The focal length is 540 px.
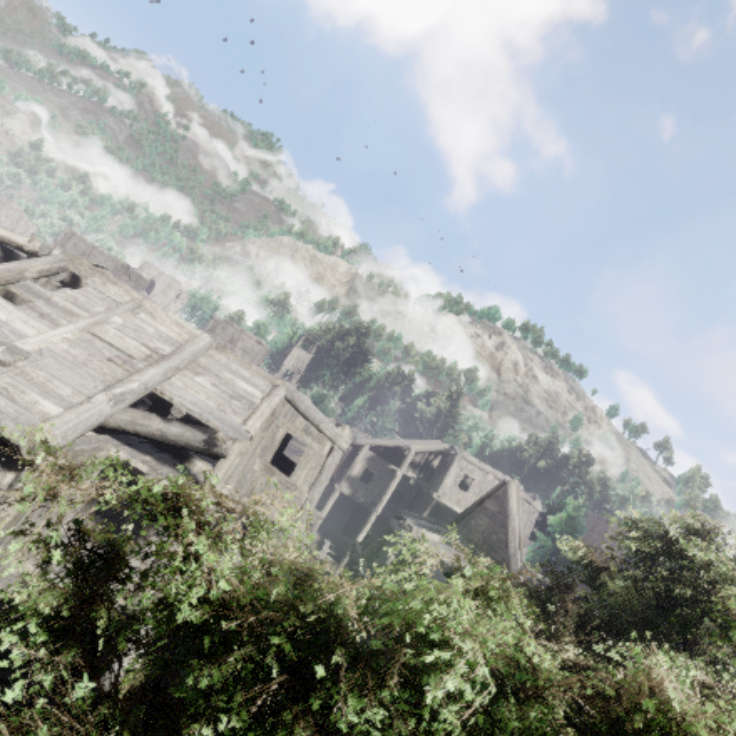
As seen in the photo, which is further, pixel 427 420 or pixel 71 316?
pixel 427 420

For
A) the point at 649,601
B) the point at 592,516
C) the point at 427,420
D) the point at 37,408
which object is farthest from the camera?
the point at 427,420

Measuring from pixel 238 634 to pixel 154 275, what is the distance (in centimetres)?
8163

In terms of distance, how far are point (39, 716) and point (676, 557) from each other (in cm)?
1089

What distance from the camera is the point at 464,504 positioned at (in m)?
32.7

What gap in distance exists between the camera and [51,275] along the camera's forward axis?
14.7 m

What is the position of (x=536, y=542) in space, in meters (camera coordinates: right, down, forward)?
(10.84, 10.98, 35.08)

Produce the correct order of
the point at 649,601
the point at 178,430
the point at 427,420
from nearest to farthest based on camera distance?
1. the point at 649,601
2. the point at 178,430
3. the point at 427,420

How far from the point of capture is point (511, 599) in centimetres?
587

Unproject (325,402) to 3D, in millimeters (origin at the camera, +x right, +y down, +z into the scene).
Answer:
(-5157, 4001, 68877)

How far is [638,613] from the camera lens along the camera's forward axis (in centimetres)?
1069

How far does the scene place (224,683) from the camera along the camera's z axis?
3.95 meters

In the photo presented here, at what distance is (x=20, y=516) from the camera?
34.4 feet

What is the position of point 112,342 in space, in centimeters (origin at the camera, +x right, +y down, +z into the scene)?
(-594, -68, 1299)

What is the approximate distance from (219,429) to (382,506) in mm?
23542

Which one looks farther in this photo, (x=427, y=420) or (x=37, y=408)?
(x=427, y=420)

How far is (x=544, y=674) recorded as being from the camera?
523 centimetres

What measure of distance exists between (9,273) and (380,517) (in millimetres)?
30329

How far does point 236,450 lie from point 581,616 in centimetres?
831

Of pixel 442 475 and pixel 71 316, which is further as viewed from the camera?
pixel 442 475

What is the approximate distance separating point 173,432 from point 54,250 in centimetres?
703

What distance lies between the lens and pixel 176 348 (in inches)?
543

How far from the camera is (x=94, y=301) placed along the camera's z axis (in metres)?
14.0
